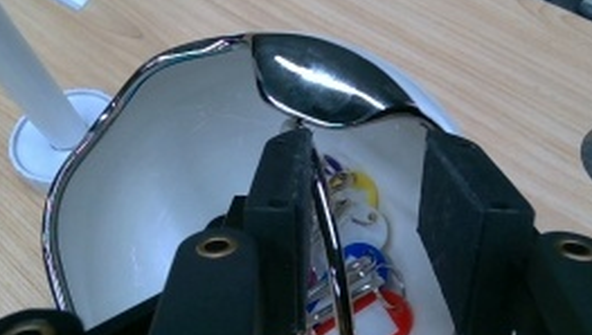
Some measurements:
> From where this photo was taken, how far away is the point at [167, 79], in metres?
0.161 metres
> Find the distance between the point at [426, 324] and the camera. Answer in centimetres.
17.1 centimetres
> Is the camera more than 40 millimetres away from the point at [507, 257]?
yes
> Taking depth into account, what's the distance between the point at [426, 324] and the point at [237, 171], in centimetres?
9.3 centimetres
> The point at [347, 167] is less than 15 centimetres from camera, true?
no
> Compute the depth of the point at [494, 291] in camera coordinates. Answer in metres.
0.074 metres
